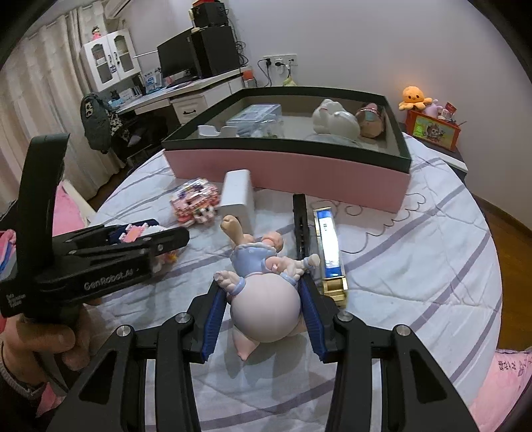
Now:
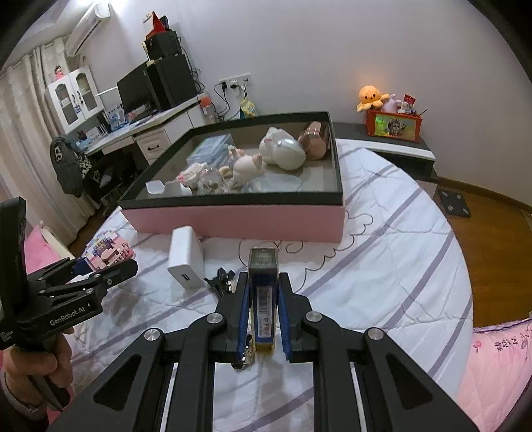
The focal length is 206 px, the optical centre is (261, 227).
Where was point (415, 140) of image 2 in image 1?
[451, 148]
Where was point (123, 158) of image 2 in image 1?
[155, 121]
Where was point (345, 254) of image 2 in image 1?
[403, 224]
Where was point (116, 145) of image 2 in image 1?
[150, 106]
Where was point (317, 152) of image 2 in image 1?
[371, 130]
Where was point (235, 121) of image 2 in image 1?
[288, 88]
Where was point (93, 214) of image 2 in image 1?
[116, 173]
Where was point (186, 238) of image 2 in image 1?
[243, 179]
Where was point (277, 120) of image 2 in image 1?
[333, 94]
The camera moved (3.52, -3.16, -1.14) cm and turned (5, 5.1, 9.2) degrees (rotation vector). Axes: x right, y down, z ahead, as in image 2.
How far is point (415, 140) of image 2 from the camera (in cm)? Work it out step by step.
Same point in image 1: (451, 148)
Lens distortion: too large to triangulate
Depth ≈ 84.0 cm
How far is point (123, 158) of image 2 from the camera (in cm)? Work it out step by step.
Same point in image 1: (155, 121)
Lens distortion: too large to triangulate
Depth ≈ 158.0 cm
